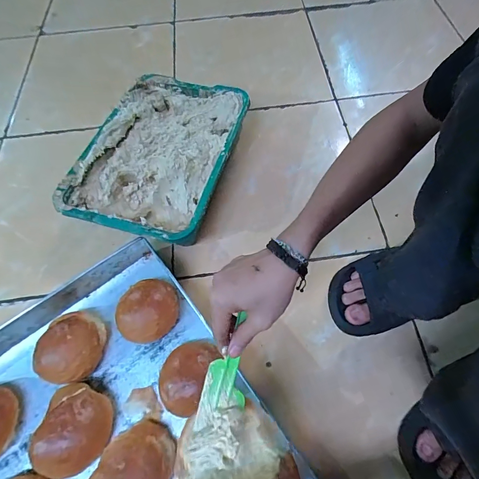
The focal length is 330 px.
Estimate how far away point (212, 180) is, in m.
0.61
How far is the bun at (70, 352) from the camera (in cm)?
51.7
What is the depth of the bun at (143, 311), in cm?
54.4
